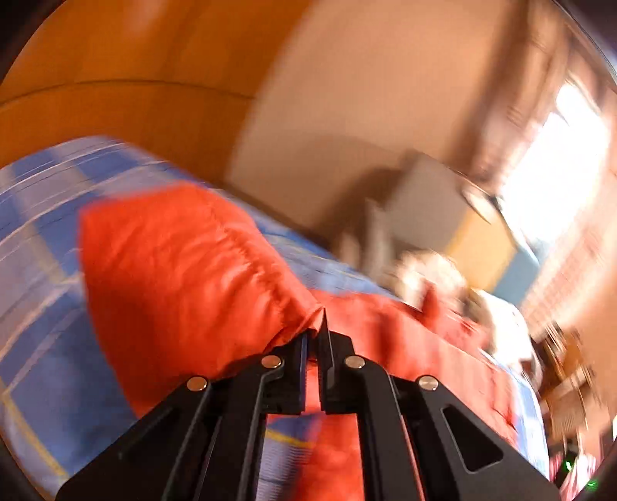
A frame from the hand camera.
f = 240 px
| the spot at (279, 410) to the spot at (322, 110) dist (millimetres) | 1349 |
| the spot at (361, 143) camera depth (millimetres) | 1137 |
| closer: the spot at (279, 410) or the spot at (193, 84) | spot at (279, 410) |
